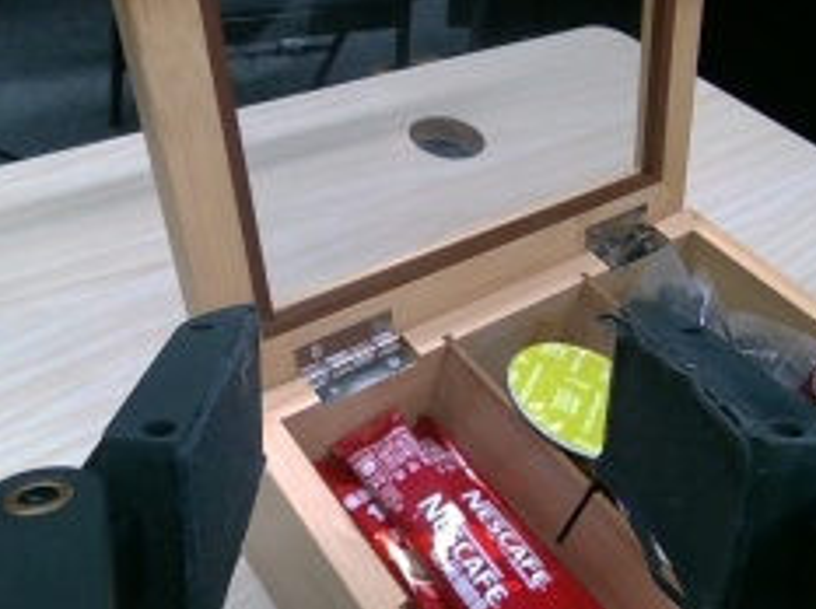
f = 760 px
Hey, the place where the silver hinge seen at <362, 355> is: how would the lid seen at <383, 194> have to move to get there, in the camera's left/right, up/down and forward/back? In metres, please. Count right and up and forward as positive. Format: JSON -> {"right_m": -0.007, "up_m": -0.053, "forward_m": 0.002}
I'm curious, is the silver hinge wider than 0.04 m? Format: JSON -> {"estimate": false}
